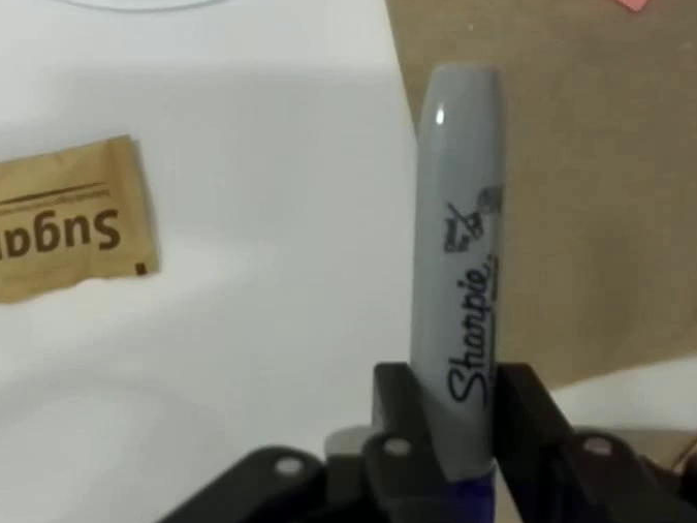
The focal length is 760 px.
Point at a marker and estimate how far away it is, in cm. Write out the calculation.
Position in the image: (457, 268)
Edge pixels: (412, 300), (495, 303)
Size in pixels = sqrt((495 - 412)^2 + (303 - 300)^2) = 83 px
Real size: about 1.7 cm
Distance = focal length * real size / size in pixels = 760 * 1.7 / 83 = 15.6 cm
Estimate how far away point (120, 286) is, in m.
0.27
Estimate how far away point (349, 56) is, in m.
0.24
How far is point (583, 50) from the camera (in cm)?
24.5
